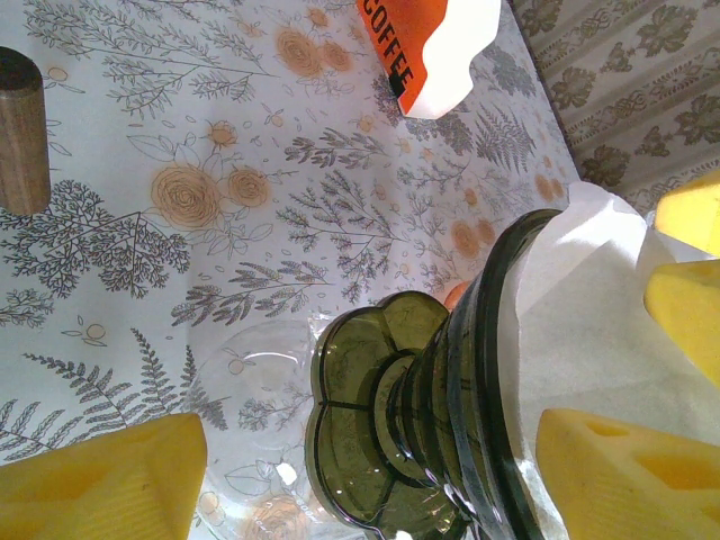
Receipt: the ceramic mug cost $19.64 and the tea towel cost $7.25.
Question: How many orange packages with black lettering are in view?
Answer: Just one.

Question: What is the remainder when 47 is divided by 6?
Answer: The remainder is 5.

Question: Depth to the surface at x=666, y=131, please. (Unit: mm)
Answer: 625 millimeters.

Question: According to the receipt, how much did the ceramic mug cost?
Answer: The ceramic mug cost $19.64.

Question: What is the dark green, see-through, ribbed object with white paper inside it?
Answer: It is a coffee dripper holding a paper filter.

Question: Tell me the distance from the viewpoint to the dripper at x=451, y=383. (Unit: mm)
Answer: 99 millimeters.

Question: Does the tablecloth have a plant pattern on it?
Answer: Yes, it does.

